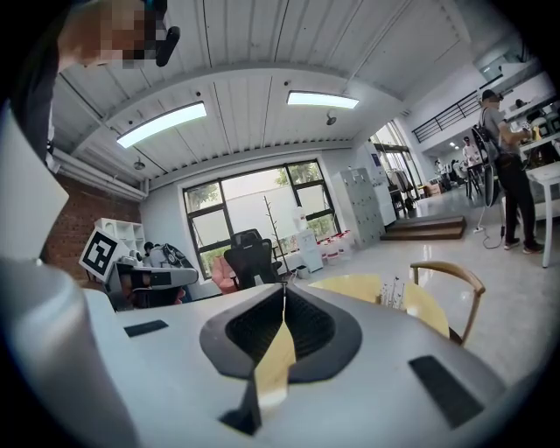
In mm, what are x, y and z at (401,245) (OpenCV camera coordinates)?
(2274, 505, 2041)

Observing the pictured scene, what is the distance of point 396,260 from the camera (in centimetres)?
166.8

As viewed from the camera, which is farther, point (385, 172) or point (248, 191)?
point (385, 172)

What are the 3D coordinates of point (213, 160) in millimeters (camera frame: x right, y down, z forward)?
(-1561, -1314, 2592)

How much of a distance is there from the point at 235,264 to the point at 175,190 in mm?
2531

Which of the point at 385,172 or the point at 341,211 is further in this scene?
the point at 385,172

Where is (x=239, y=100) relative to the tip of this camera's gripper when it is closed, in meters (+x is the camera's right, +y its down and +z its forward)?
(-0.627, -1.745, 1.327)

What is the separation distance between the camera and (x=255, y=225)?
9.854 ft

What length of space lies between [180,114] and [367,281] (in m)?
2.149

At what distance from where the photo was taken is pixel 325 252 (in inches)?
101.77

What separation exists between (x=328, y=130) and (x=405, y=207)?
3373 mm

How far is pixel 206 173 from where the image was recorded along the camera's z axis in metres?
2.641

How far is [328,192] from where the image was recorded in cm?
341.3

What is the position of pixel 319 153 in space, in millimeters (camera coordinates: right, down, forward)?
(950, -1759, 3237)

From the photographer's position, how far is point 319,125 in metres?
2.499

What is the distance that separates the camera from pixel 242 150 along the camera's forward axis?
8.936 ft

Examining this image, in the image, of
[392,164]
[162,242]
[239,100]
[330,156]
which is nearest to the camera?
[239,100]

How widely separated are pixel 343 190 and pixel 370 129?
1.872 meters

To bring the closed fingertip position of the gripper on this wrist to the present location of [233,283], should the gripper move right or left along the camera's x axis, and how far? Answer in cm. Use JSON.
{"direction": "left", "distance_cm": 82.5}

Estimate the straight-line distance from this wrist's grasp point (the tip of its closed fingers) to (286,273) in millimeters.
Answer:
2735

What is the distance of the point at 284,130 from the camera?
2.449 meters

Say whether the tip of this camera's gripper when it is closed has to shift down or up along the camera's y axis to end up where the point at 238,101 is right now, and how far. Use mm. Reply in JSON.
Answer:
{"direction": "up", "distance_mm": 1741}

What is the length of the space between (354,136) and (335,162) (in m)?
1.109

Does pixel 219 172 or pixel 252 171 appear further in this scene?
pixel 252 171

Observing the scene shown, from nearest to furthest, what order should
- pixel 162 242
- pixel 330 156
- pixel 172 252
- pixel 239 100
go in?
pixel 239 100, pixel 172 252, pixel 162 242, pixel 330 156

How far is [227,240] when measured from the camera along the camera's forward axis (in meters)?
2.872

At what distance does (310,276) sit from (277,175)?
2.479 m
